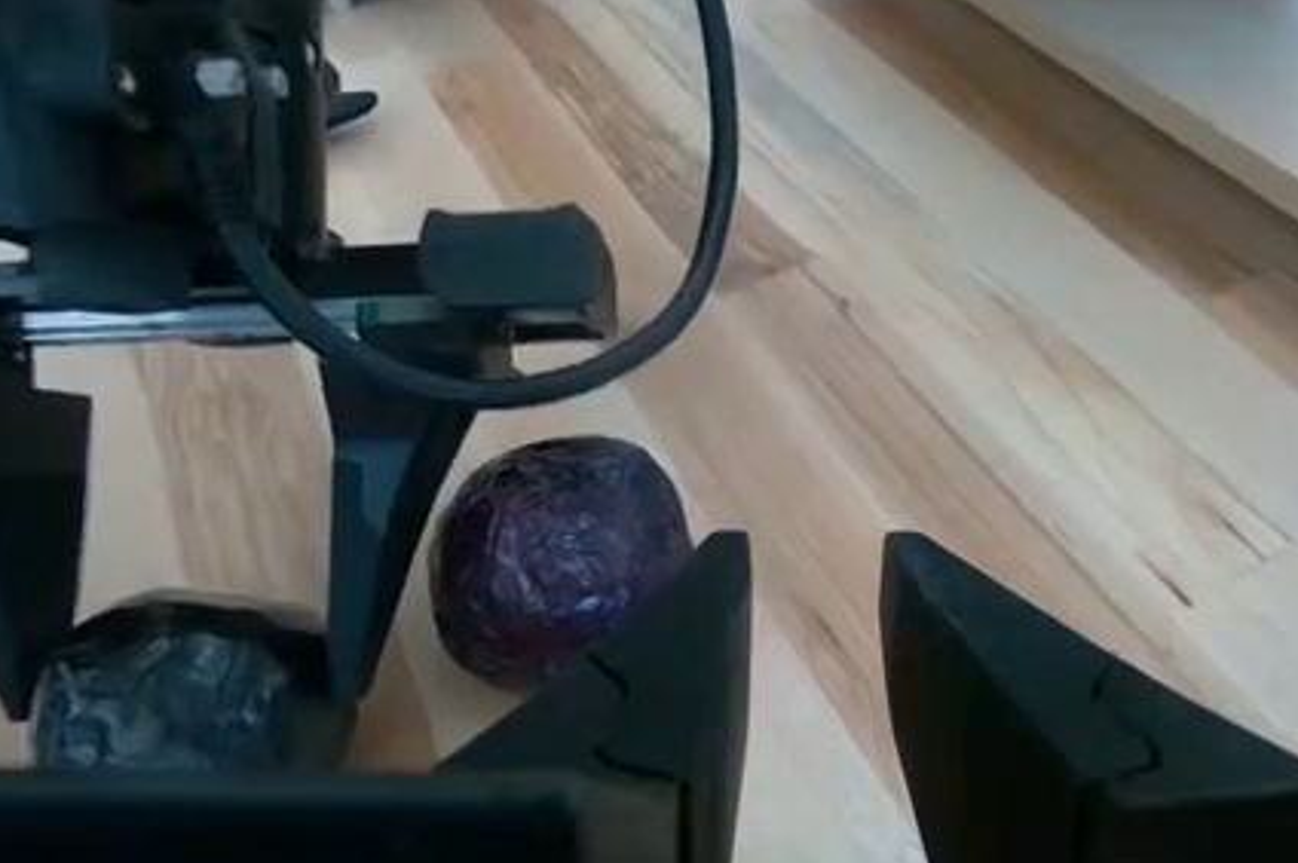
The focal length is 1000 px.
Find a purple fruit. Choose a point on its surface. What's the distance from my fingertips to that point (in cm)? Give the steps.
Where the fingertips would meet: at (819, 571), depth ≈ 10.9 cm
Purple fruit: at (558, 558), depth ≈ 20.7 cm
Forward = object depth - fingertip depth = 20.7 - 10.9 = 9.8 cm
Right of the fingertips ≈ -4.5 cm
Down from the fingertips ≈ 1.4 cm
Total distance = sqrt(forward^2 + right^2 + down^2) = sqrt(9.8^2 + (-4.5)^2 + 1.4^2) = 10.9 cm
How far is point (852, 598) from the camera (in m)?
0.255
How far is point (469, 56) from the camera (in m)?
0.436
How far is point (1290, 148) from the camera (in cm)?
29.9
